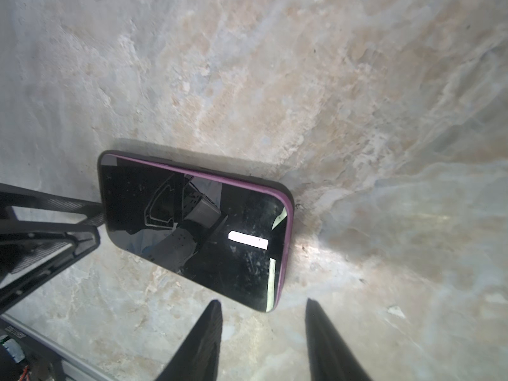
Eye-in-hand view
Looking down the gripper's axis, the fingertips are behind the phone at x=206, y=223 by 0.050 m.
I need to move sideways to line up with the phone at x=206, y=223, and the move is 0.034 m to the left.
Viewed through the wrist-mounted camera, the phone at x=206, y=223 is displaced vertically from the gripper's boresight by 0.010 m up.
